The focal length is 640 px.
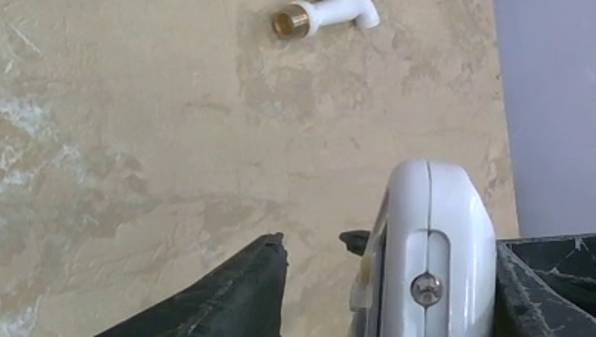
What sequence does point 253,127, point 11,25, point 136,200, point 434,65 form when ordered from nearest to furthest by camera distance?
1. point 11,25
2. point 136,200
3. point 253,127
4. point 434,65

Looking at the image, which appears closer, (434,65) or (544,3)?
(434,65)

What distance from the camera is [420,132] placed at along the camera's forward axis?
0.593 meters

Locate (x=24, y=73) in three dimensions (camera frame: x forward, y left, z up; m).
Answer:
(0.345, 0.134, 0.048)

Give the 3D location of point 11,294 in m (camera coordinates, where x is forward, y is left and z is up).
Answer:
(0.338, 0.136, -0.061)

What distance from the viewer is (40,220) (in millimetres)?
348

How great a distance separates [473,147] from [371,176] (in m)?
0.180

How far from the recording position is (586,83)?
2.321 ft

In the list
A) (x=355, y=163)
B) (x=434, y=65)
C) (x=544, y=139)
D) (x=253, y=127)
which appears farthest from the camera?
(x=544, y=139)

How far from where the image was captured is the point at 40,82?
35.0cm

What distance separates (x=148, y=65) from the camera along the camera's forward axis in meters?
0.393

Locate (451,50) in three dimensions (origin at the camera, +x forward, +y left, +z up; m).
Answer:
(0.641, -0.160, 0.122)

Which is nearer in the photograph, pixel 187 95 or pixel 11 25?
pixel 11 25

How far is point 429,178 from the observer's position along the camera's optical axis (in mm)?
117

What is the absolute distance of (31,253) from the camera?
0.345 metres

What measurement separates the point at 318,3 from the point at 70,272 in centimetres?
24.8

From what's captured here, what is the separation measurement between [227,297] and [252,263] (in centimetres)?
1.9

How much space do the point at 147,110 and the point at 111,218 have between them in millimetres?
65

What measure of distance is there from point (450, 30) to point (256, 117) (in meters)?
0.284

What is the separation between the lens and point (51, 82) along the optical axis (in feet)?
1.160

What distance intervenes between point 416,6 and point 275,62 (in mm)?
198

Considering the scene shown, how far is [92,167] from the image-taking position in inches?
14.52

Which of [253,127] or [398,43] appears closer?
[253,127]
